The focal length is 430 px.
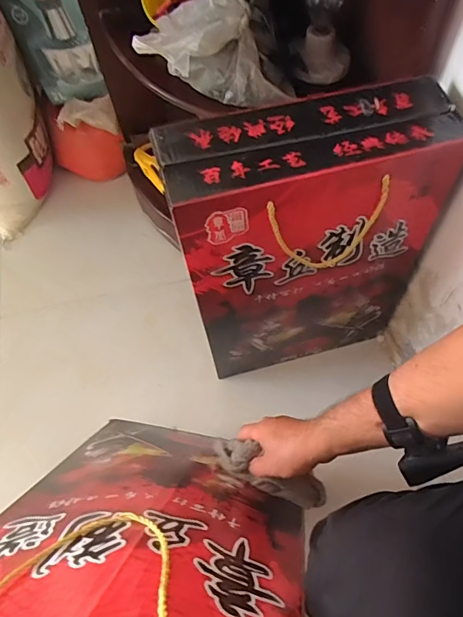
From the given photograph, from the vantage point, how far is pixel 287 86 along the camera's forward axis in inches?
25.81

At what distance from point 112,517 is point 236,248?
12.47 inches

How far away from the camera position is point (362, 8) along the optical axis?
579 millimetres

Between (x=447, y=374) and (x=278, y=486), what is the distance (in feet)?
0.925

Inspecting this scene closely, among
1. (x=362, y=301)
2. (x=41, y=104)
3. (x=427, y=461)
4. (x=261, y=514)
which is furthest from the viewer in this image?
(x=41, y=104)

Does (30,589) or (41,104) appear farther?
(41,104)

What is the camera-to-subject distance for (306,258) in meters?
0.574

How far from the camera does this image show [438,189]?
0.533m

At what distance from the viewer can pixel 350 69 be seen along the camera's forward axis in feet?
2.372

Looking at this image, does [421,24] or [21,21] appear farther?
[21,21]

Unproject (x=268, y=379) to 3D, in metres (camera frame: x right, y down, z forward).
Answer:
(0.078, 0.145, 0.860)

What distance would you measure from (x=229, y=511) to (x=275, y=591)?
4.27 inches

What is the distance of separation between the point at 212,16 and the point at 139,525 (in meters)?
0.652

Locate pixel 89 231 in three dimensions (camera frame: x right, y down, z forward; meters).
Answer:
(-0.338, -0.182, 1.093)

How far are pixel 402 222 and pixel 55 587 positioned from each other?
0.542 meters

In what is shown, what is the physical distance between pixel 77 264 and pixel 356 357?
2.227 feet

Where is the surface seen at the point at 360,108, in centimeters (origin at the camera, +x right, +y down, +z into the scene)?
(15.3, -23.4, 51.0)

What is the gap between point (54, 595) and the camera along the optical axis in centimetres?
31.5

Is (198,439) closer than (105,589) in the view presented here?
No

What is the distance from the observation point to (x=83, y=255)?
1.070 m

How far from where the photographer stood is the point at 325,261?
0.587 metres

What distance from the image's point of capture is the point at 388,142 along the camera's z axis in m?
0.478

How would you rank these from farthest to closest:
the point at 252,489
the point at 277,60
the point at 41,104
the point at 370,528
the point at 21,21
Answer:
the point at 41,104, the point at 21,21, the point at 277,60, the point at 252,489, the point at 370,528
